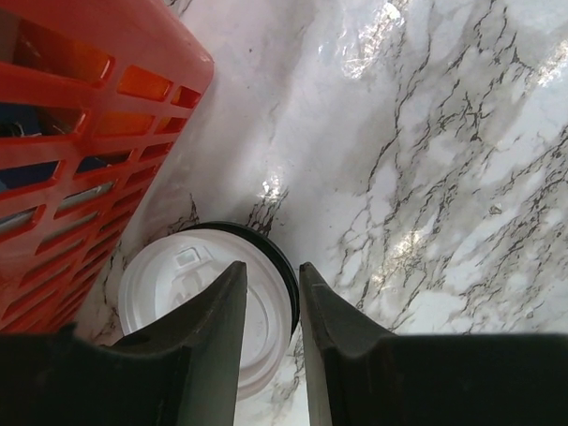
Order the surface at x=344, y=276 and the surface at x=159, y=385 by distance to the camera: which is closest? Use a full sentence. Weighing the surface at x=344, y=276 against the surface at x=159, y=385 for camera distance, the nearer is the surface at x=159, y=385.
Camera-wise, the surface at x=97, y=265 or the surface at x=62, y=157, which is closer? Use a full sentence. Of the surface at x=97, y=265 and the surface at x=62, y=157, the lower depth value goes to the surface at x=62, y=157.
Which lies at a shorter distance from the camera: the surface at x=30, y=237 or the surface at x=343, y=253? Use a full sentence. Comparing the surface at x=30, y=237 with the surface at x=343, y=253, the nearer to the camera is the surface at x=30, y=237.
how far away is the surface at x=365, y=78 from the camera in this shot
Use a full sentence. By my estimate, the surface at x=365, y=78 is 7.7in from the camera.
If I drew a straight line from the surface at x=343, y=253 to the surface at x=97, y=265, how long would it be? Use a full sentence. The distance of the surface at x=343, y=253 from the surface at x=97, y=265 is about 5.6in.
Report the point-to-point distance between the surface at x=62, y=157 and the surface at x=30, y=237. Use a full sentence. The actual distance between the surface at x=62, y=157 and the surface at x=30, y=237 is close to 1.1in.
